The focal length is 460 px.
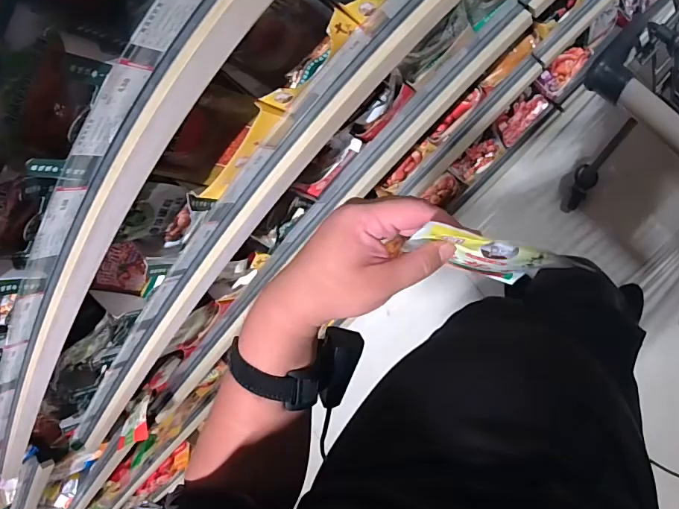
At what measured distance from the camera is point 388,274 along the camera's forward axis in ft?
0.984

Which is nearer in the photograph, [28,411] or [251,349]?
[251,349]

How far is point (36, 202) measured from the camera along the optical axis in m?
0.378

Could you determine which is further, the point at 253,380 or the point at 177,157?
the point at 177,157

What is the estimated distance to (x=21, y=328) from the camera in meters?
0.454

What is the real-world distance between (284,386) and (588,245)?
113.6 centimetres

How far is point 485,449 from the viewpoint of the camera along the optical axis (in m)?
0.267

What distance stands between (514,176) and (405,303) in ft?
1.655

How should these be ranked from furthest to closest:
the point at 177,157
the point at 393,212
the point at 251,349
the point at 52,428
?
the point at 52,428 → the point at 177,157 → the point at 251,349 → the point at 393,212

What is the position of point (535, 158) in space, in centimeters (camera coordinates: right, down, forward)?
(54.7, -27.5, 118.1)

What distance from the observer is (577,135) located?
3.743 feet

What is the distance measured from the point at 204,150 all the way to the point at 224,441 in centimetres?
34.2

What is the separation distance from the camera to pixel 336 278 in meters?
0.302

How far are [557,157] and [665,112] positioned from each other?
990 mm

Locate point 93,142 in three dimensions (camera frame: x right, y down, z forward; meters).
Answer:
(-0.213, -0.098, 0.346)

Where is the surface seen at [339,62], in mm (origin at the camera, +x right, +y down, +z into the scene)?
(-2, -223, 497)

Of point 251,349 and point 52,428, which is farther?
point 52,428

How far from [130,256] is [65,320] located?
16.4 centimetres

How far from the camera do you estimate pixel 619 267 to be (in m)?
1.134

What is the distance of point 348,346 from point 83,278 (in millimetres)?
292

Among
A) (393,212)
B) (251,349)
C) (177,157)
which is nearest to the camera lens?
(393,212)

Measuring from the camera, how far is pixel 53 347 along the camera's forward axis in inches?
18.94

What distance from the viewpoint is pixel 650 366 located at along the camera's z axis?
42.23 inches
